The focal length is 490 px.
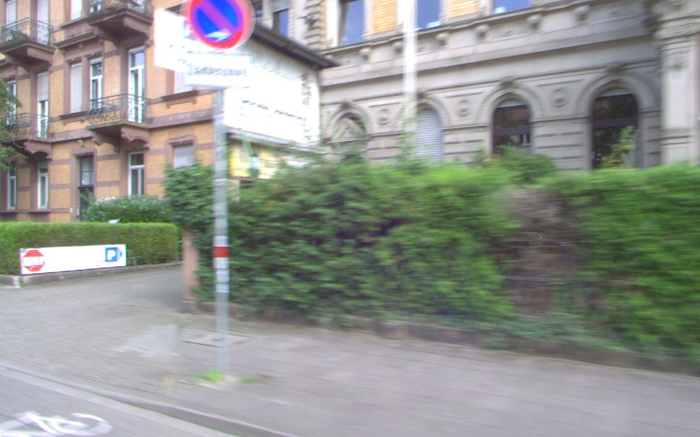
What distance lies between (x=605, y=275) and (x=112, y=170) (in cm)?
1858

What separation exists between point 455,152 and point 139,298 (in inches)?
296

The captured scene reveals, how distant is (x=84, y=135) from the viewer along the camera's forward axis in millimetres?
19865

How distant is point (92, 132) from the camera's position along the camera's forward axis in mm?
19843

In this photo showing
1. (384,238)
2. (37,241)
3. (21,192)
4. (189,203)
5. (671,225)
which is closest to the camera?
(671,225)

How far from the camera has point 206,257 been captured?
780cm

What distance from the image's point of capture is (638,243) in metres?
4.57

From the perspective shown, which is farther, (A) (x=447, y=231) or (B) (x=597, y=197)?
(A) (x=447, y=231)

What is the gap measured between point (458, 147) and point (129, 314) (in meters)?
7.82

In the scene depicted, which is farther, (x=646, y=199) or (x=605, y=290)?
(x=605, y=290)

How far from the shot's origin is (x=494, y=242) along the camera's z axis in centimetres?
541

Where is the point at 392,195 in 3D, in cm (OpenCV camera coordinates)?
(52, -27, 593)

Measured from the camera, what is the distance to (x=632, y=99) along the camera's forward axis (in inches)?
401

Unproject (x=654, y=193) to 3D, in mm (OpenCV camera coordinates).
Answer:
(2858, -222, 4475)

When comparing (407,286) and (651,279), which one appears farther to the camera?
(407,286)

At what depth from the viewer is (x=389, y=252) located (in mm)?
6026

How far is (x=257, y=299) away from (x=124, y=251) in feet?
25.9

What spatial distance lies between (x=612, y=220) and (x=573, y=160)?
6298 mm

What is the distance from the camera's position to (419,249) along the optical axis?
5.79 meters

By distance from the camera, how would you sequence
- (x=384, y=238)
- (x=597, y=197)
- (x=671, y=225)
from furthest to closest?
(x=384, y=238), (x=597, y=197), (x=671, y=225)

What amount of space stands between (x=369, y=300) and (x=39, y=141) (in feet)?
64.6

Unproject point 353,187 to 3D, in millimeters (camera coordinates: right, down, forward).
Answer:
(52, -365, 6165)

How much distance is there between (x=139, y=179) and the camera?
18.7 meters
